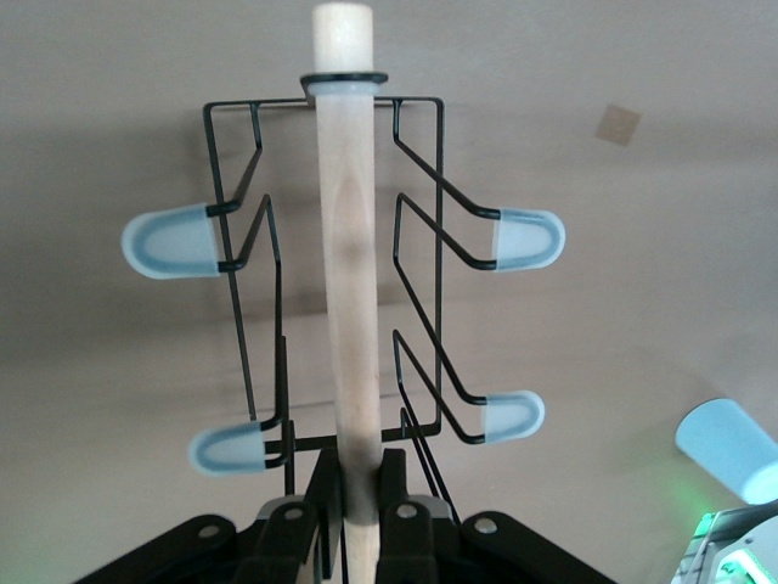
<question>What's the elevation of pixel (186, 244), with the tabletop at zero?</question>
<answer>Approx. 19 centimeters.</answer>
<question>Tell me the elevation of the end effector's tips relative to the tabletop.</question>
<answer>Approx. 21 centimeters.</answer>
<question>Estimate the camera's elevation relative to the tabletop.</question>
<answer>Approx. 32 centimeters.</answer>
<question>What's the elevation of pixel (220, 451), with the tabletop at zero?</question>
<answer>Approx. 20 centimeters.</answer>
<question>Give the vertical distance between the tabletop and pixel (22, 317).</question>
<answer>Approx. 0 centimeters.</answer>
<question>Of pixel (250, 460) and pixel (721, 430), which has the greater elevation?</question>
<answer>Pixel (250, 460).</answer>
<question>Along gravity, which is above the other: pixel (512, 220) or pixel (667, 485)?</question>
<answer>Pixel (512, 220).</answer>
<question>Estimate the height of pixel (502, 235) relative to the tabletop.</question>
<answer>Approx. 19 centimeters.</answer>
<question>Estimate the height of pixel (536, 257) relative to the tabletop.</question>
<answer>Approx. 19 centimeters.</answer>
